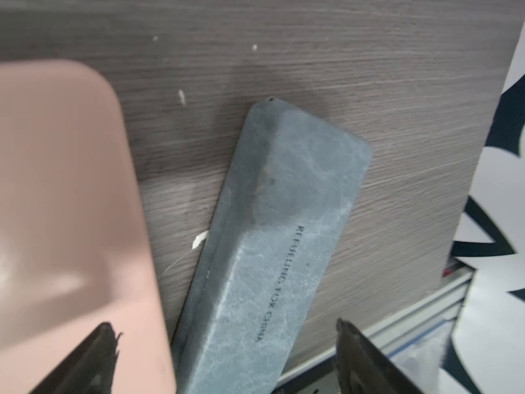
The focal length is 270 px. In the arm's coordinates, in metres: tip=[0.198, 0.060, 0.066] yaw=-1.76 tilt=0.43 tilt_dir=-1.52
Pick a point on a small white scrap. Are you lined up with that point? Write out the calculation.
Small white scrap: pixel (201, 236)
Going straight down, the gripper lands at: (191, 244)
Gap right in the image ≈ 0.006 m
Gap up in the image ≈ 0.003 m
Image right, in the arm's axes = (cos(yaw), sin(yaw)) = (cos(-1.76), sin(-1.76)) = (-0.188, -0.982)
Image up, in the arm's axes = (-sin(yaw), cos(yaw)) = (0.982, -0.188)
Move = gap right × image right + gap up × image up = 0.006 × (-0.188, -0.982) + 0.003 × (0.982, -0.188) = (0.002, -0.006) m
New position = tip + move = (0.198, 0.060) + (0.002, -0.006) = (0.200, 0.054) m
Length of the move = √(0.002² + (-0.006)²) = 0.006 m
Lined up (within 0.02 m)? 0.006 < 0.02, so yes
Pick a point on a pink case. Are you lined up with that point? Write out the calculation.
Pink case: pixel (2, 213)
Going straight down, the gripper lands at: (191, 244)
Gap right in the image ≈ -0.061 m
Gap up in the image ≈ 0.046 m
Image right, in the arm's axes = (cos(yaw), sin(yaw)) = (cos(-1.76), sin(-1.76)) = (-0.188, -0.982)
Image up, in the arm's axes = (-sin(yaw), cos(yaw)) = (0.982, -0.188)
Move = gap right × image right + gap up × image up = -0.061 × (-0.188, -0.982) + 0.046 × (0.982, -0.188) = (0.057, 0.051) m
New position = tip + move = (0.198, 0.060) + (0.057, 0.051) = (0.255, 0.111) m
Length of the move = √(0.057² + 0.051²) = 0.076 m
Lined up (within 0.02 m)? 0.076 ≥ 0.02, so no
